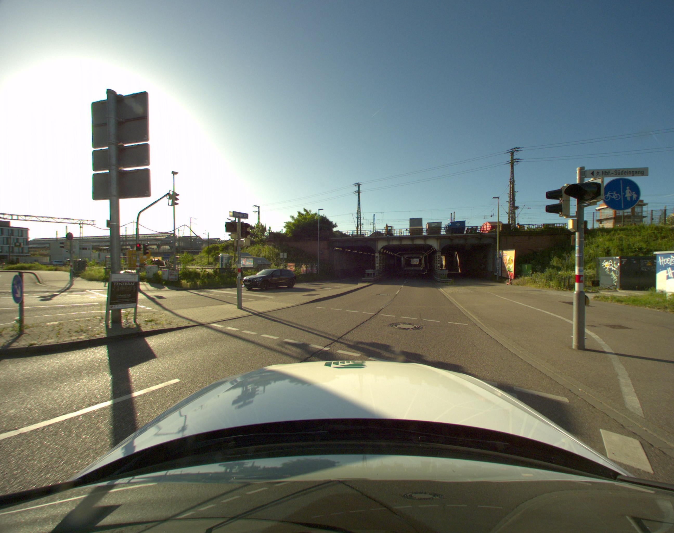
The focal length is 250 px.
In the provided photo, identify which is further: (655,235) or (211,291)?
(655,235)

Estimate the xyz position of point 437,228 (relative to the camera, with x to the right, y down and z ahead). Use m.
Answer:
(12.53, -4.67, 32.93)

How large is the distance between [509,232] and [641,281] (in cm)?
1656

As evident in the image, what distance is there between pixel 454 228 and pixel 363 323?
29195 millimetres

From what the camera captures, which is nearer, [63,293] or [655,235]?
[63,293]

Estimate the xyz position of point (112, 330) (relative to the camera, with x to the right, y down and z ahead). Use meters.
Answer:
(-5.25, 1.47, 5.79)

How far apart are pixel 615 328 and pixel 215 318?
408 inches

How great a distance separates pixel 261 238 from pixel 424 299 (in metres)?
51.6

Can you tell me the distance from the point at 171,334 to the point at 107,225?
10.8 feet

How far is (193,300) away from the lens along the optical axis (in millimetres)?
11840

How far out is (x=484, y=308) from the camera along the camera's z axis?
31.6 feet

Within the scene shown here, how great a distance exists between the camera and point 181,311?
8513 mm

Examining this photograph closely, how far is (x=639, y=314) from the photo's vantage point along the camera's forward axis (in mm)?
7430

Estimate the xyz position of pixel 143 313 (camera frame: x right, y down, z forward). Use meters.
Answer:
(-6.38, 1.55, 8.10)

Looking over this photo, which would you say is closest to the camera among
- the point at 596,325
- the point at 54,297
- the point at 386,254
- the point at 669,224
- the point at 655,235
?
the point at 596,325

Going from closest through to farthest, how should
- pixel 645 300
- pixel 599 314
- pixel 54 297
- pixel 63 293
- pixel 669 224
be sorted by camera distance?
pixel 599 314
pixel 645 300
pixel 54 297
pixel 63 293
pixel 669 224

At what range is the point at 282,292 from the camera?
15.8m

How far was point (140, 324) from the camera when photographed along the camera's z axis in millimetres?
6341

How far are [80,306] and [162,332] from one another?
729cm

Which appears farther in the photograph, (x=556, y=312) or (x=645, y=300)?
(x=645, y=300)

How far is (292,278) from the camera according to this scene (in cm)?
2033

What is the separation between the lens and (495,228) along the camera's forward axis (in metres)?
30.5

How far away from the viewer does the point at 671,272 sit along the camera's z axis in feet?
29.7
